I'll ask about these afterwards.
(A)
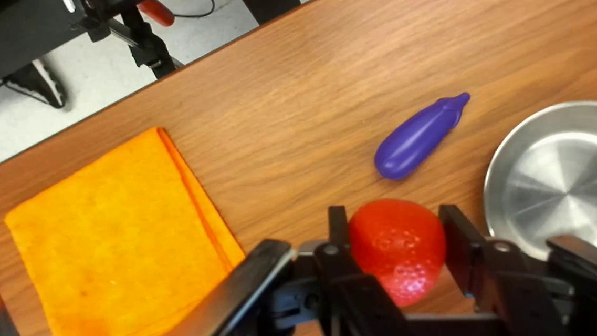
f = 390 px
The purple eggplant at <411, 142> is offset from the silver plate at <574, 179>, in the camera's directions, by 132 mm to the left, 27 mm up and 19 mm back.
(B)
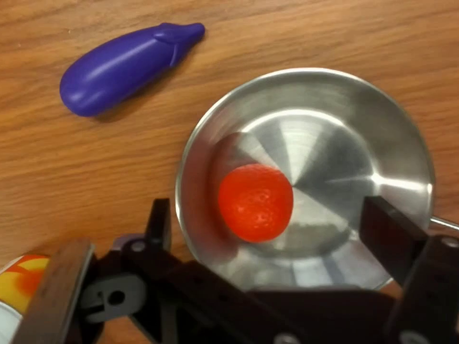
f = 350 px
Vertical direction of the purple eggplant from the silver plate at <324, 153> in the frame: up
